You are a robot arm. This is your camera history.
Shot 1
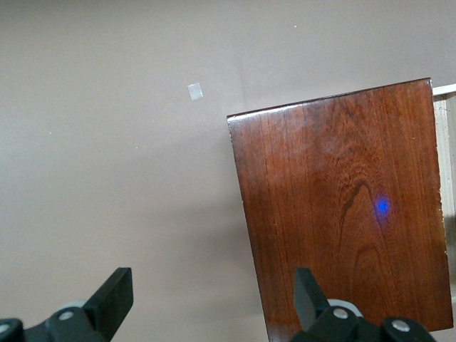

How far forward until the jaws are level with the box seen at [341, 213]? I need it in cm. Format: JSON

{"estimate_cm": 19.7}

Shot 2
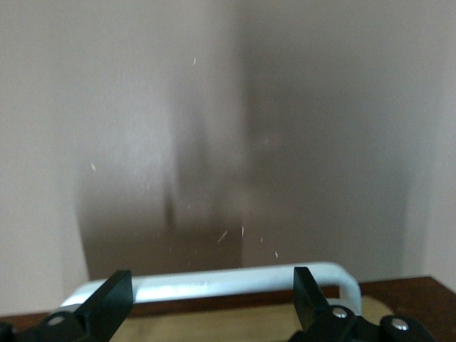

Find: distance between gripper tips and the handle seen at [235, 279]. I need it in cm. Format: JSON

{"estimate_cm": 1.3}

